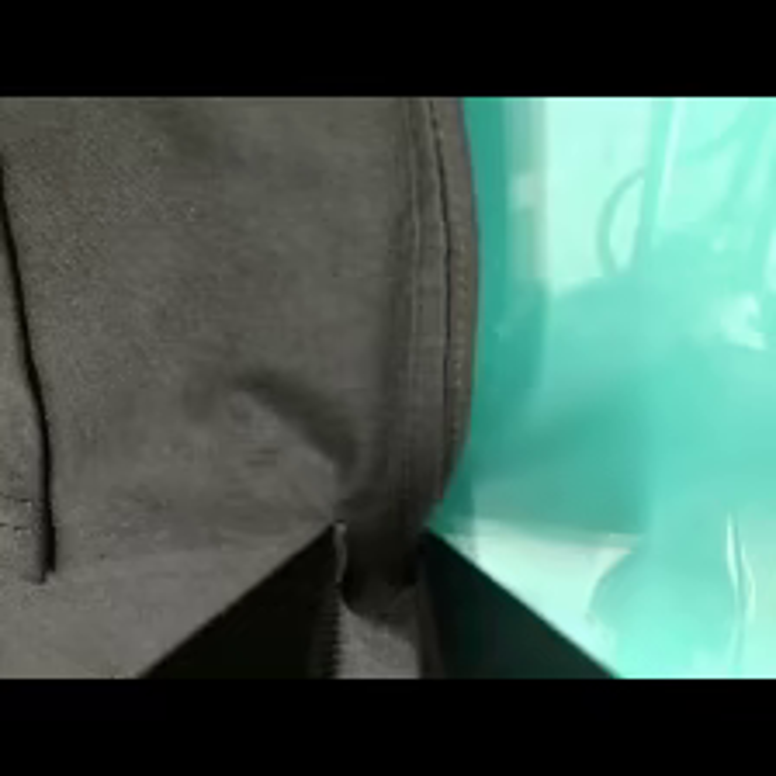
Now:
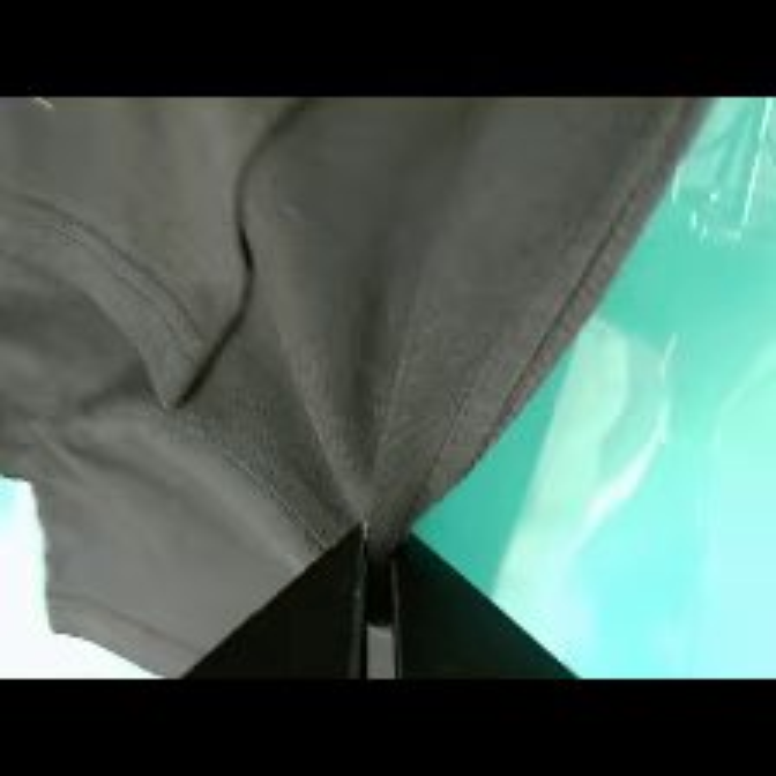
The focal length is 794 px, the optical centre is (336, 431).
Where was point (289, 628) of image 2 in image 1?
on the gripper
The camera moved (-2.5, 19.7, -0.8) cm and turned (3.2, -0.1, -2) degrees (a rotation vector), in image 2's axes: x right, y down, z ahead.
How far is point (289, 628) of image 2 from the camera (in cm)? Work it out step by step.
In image 1: it moves with the camera, so can't triangulate
Depth by eye ≈ 11.6 cm
